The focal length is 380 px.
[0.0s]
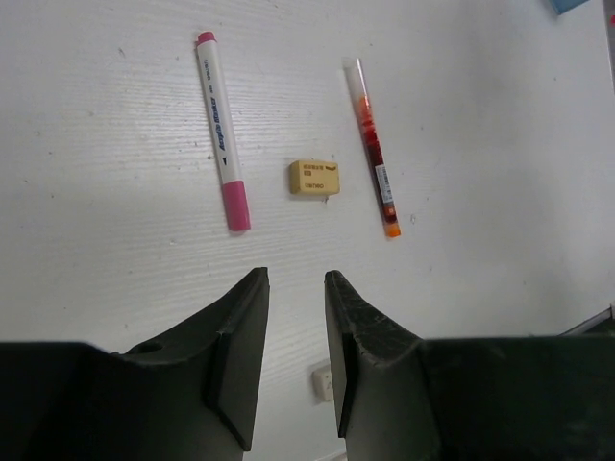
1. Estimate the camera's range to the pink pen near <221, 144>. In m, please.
0.228 meters
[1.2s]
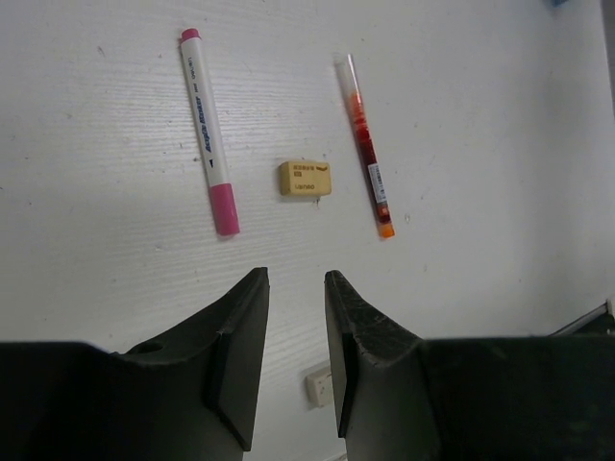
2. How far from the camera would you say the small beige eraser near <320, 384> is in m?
0.250 meters
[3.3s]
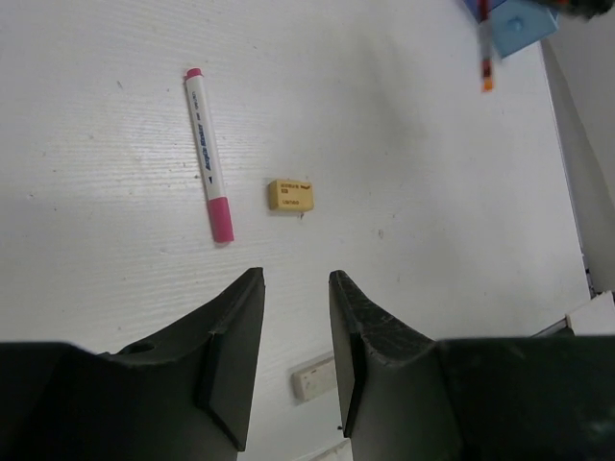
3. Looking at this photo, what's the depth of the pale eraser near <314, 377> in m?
0.283 meters
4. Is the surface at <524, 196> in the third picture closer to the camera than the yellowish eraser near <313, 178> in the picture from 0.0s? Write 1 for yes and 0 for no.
0
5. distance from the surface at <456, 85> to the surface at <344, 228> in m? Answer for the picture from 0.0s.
0.201 meters
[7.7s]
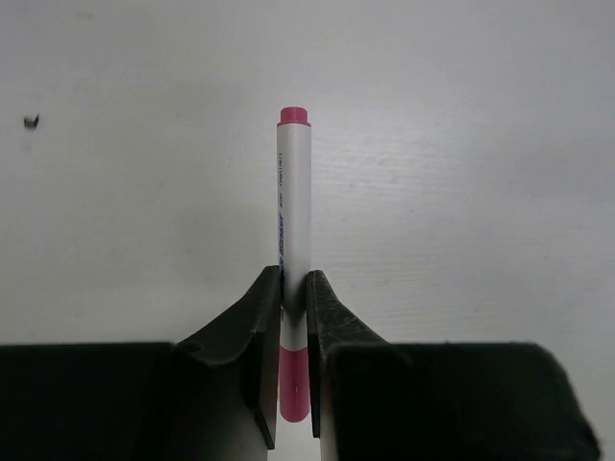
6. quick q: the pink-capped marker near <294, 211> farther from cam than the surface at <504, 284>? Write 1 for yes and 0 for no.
0
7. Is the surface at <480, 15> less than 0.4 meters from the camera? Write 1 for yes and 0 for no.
1
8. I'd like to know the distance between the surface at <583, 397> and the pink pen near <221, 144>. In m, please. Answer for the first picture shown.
0.222 meters
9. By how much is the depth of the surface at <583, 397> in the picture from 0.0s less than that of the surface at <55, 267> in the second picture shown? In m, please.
0.152 meters
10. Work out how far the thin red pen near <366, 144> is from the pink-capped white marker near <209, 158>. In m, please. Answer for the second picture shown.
0.125 meters
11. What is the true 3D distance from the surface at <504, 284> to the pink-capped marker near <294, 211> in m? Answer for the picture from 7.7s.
0.195 meters
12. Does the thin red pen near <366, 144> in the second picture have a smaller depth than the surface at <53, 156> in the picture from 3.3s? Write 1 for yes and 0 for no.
0
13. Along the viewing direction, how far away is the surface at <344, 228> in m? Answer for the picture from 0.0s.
0.281 meters
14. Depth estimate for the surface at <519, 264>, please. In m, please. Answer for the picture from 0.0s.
0.401 meters
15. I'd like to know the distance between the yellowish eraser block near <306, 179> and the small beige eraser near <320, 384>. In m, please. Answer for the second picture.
0.137 meters
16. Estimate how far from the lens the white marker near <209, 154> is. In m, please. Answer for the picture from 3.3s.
0.255 meters
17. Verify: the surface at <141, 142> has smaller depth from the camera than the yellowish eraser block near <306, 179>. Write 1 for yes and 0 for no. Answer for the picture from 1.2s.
1
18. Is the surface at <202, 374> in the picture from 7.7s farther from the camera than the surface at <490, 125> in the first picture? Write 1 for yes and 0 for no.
0
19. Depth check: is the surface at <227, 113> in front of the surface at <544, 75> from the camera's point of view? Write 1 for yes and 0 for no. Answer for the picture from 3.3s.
1
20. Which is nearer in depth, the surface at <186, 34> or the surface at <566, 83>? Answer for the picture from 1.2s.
the surface at <186, 34>
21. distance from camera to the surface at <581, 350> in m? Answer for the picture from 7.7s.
0.271 meters
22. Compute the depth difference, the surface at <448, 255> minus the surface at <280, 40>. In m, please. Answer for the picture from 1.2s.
0.081 meters
